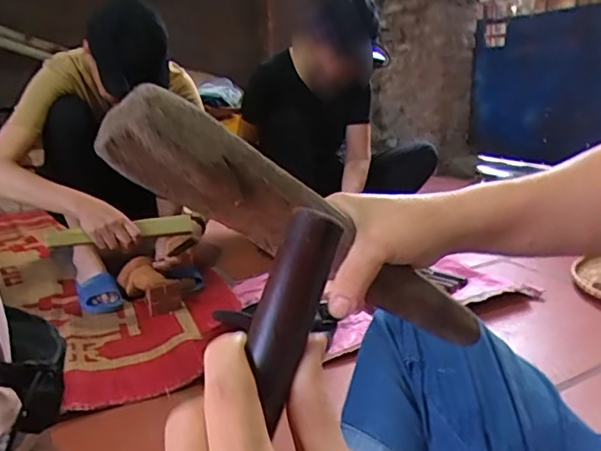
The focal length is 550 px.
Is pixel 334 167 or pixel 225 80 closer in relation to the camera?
pixel 334 167

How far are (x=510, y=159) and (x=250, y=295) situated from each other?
1.69 metres

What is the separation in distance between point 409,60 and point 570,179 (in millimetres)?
2521

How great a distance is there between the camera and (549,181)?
1.295 ft

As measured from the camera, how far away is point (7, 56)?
1985 millimetres

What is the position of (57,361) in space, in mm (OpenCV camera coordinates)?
(-277, 156, 632)

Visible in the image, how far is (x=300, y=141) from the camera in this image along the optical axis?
1478mm

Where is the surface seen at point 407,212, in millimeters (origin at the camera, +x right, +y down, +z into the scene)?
(68, -8, 353)

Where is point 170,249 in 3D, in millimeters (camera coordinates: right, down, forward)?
(-300, 55, 1278)

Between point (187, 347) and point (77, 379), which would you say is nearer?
point (77, 379)

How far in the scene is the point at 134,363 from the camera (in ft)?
3.38

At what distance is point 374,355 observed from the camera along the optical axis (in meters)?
0.56

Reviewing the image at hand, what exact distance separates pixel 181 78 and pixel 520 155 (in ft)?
5.92

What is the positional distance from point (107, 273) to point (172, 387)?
477 millimetres

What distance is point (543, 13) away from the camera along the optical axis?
7.595 feet

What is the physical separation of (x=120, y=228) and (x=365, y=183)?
2.547 ft

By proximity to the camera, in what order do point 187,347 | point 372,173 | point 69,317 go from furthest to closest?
point 372,173, point 69,317, point 187,347

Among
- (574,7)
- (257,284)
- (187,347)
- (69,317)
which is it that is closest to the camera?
(187,347)

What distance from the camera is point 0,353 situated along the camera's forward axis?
569 mm

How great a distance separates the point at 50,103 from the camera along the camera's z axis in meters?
1.16

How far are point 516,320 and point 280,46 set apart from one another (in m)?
1.74

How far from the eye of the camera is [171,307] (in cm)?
121.1

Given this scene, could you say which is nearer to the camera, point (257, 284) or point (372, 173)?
point (257, 284)
